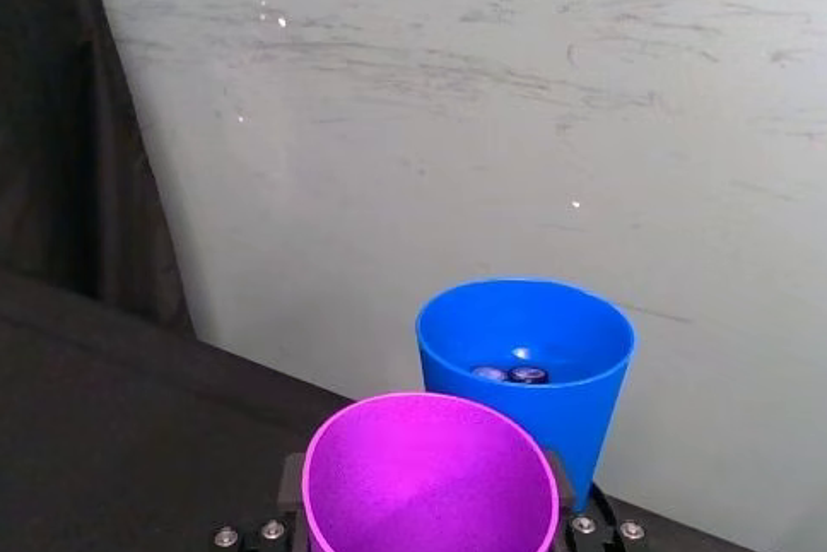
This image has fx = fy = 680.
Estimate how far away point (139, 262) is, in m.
0.901
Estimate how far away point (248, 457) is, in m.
0.405
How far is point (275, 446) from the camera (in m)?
0.412
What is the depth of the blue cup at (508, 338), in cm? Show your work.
Physical size ≈ 6.5 cm
Opposite edges: (447, 290), (609, 418)
Apparent size = √((609 − 447)² + (418 − 290)²) = 206 px
Distance = focal length × physical size ÷ apparent size = 680 × 6.5 ÷ 206 = 21.5 cm
